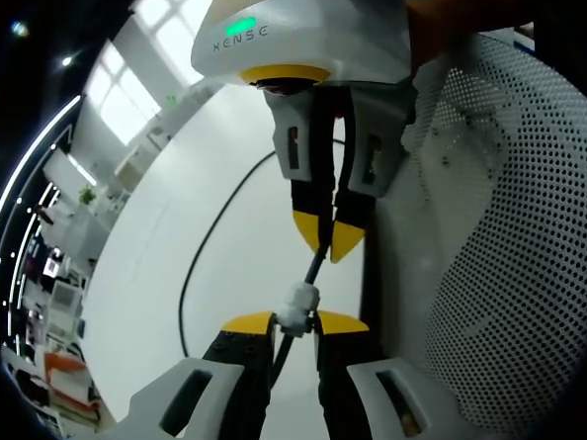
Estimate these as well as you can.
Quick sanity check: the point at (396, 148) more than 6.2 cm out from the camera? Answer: yes
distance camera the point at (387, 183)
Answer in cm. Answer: ~9.9 cm
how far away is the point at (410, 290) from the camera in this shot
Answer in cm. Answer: ~19.4 cm
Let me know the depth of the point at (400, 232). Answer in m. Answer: ~0.235 m
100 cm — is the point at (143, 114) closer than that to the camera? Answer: no
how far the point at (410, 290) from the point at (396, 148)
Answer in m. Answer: ~0.173 m
